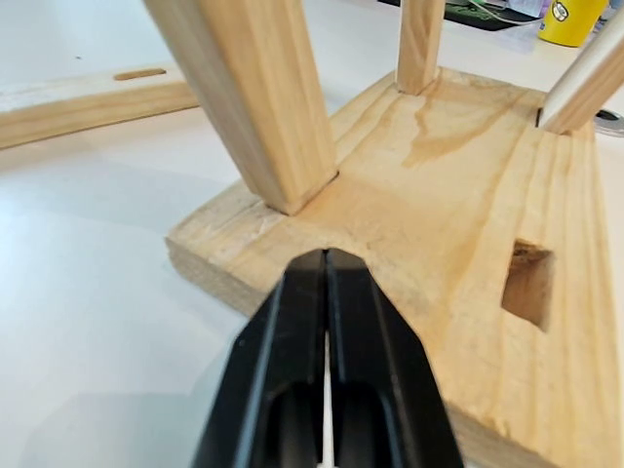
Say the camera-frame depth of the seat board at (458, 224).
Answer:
12.0 cm
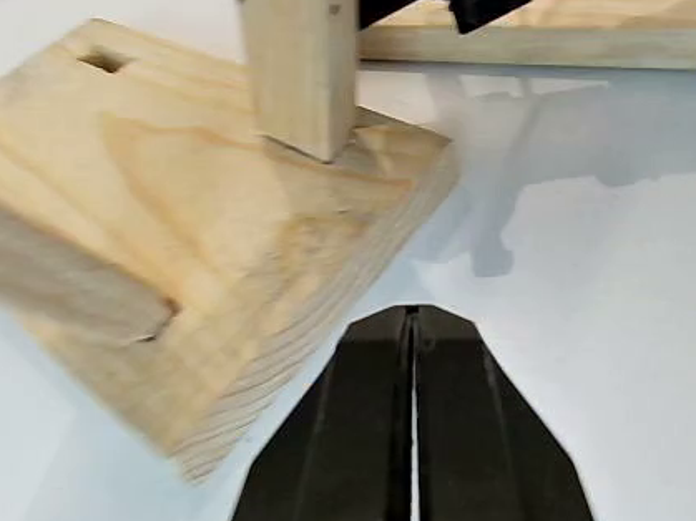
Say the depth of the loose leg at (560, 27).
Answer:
22.2 cm
